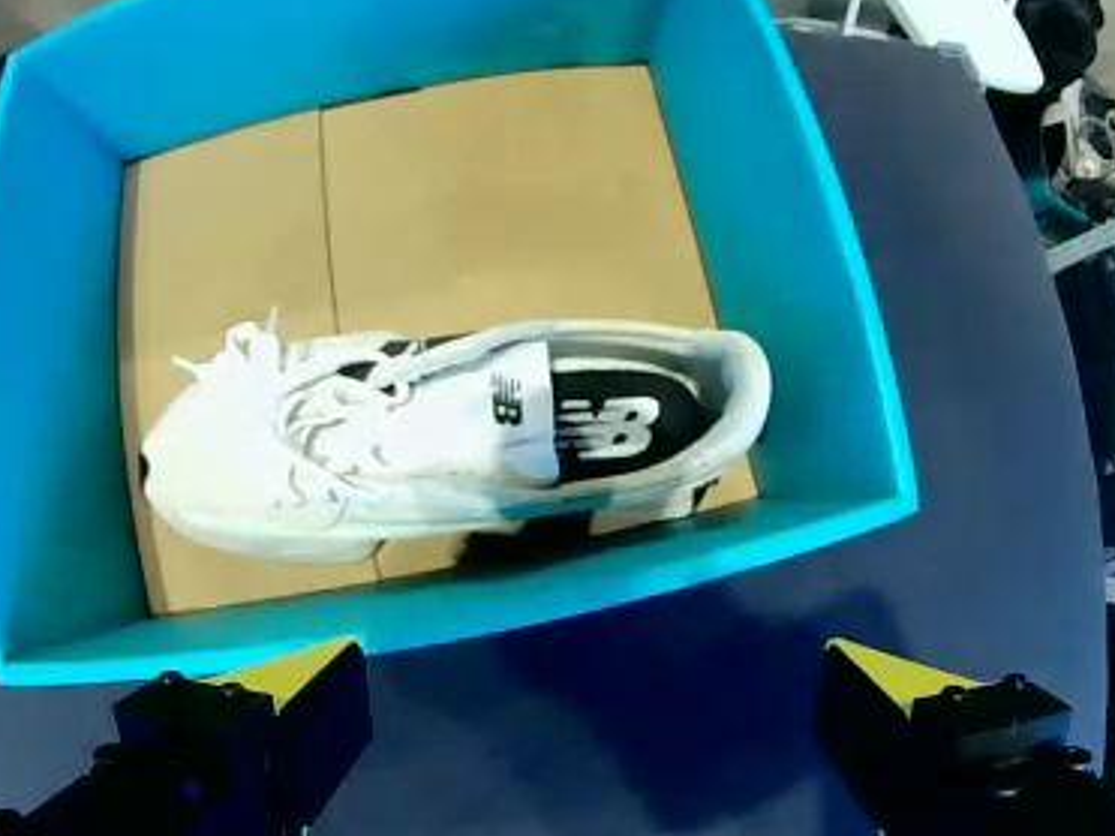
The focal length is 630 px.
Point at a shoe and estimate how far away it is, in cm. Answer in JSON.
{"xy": [323, 449], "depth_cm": 23.3}
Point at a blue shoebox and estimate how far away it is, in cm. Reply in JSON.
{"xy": [329, 19], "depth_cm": 26.0}
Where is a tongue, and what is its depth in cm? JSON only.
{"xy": [482, 419], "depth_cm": 22.7}
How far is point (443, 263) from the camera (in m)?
0.335
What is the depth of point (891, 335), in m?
0.381
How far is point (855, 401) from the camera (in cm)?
23.7
